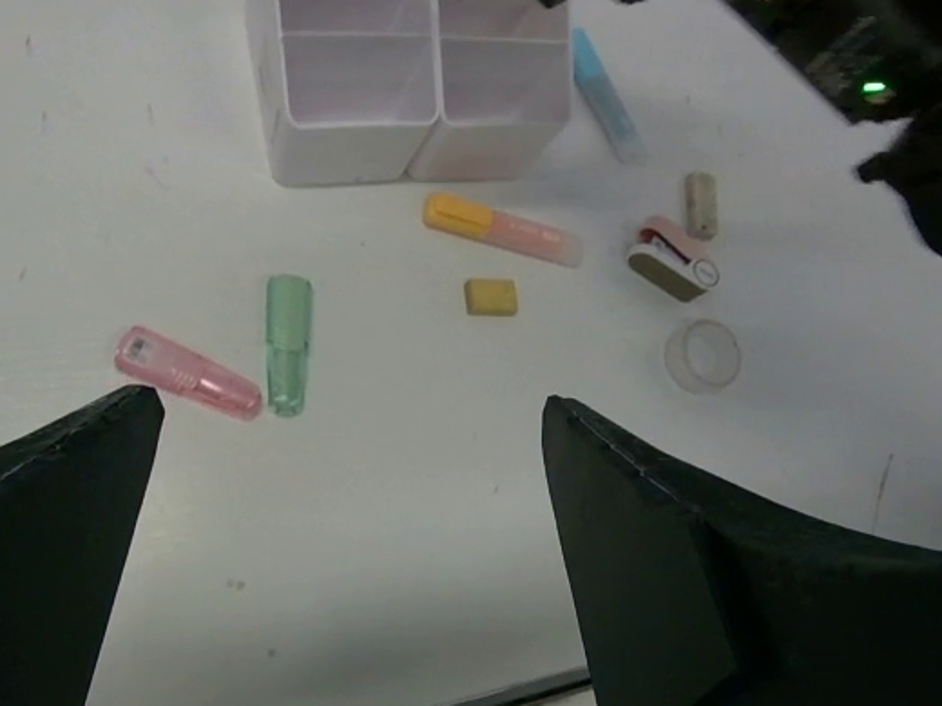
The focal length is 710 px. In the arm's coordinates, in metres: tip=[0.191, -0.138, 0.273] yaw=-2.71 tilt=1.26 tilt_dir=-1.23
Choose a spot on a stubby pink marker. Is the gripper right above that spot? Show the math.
Stubby pink marker: at (185, 372)
Where the gripper would land: (227, 525)
Offset right in the picture ≈ -0.031 m
Offset up in the picture ≈ 0.081 m
Picture right, in the arm's axes = (cos(yaw), sin(yaw)) = (cos(-2.71), sin(-2.71)) = (-0.908, -0.418)
Picture up, in the arm's axes = (-sin(yaw), cos(yaw)) = (0.418, -0.908)
Move = offset right × picture right + offset up × picture up = -0.031 × (-0.908, -0.418) + 0.081 × (0.418, -0.908) = (0.062, -0.061) m
Target = tip + move = (0.191, -0.138) + (0.062, -0.061) = (0.253, -0.199) m
Distance to move = √(0.062² + (-0.061)²) = 0.087 m
Lined up (within 0.02 m)? 0.087 ≥ 0.02, so no
